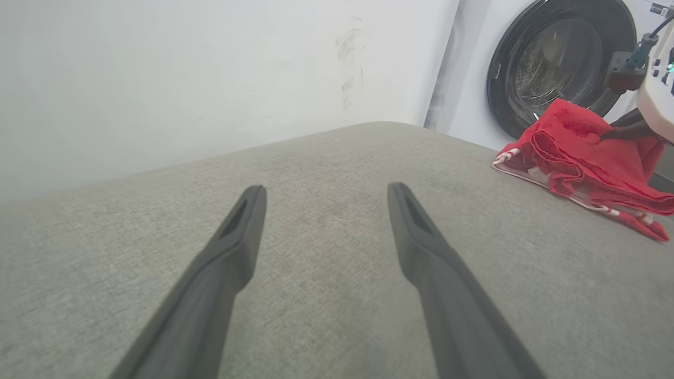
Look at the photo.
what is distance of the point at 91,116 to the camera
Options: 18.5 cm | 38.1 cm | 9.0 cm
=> 38.1 cm
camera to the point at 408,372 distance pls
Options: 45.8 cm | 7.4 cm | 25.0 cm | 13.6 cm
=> 13.6 cm
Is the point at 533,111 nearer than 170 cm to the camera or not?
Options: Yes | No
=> Yes
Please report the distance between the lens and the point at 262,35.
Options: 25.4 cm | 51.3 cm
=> 51.3 cm
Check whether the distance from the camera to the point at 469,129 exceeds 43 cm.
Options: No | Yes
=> Yes
